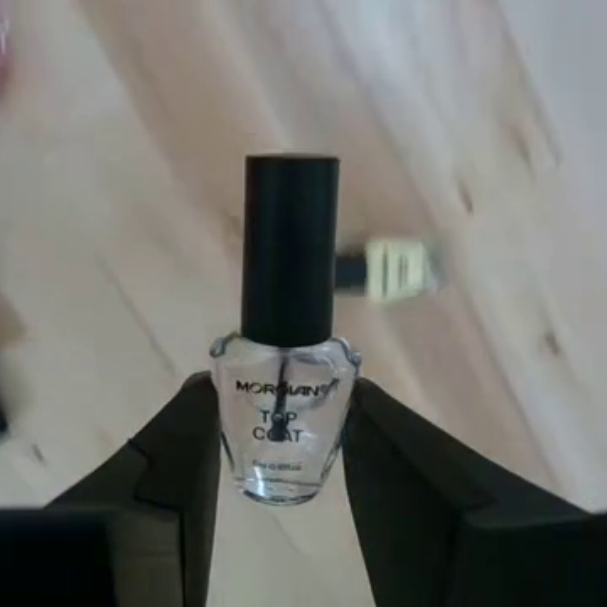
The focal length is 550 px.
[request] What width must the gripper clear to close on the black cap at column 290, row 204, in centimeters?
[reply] about 1.5cm
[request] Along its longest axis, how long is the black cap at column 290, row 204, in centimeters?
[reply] about 3.3cm
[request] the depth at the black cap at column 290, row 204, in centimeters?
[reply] about 8.7cm
